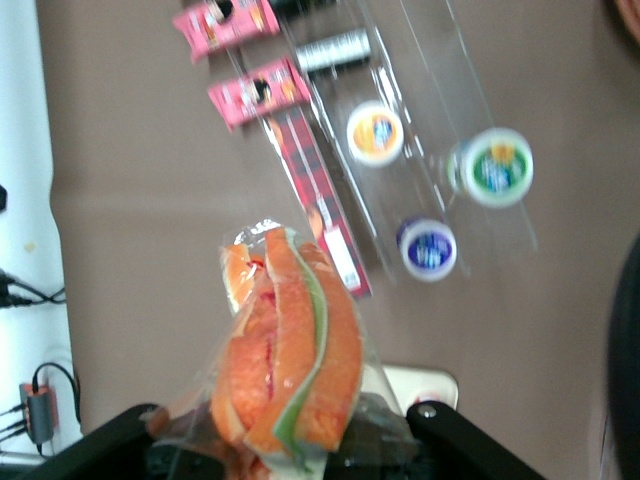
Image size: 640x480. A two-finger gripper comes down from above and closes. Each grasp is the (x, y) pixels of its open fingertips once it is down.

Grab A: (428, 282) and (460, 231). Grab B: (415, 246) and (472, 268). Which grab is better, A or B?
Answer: A

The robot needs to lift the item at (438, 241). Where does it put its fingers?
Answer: [[387, 227], [458, 265]]

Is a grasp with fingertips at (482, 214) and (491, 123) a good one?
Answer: Yes

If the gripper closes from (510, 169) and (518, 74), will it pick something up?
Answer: No

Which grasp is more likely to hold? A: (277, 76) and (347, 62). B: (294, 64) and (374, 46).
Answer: B

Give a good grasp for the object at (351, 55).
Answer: [[329, 36], [340, 86]]

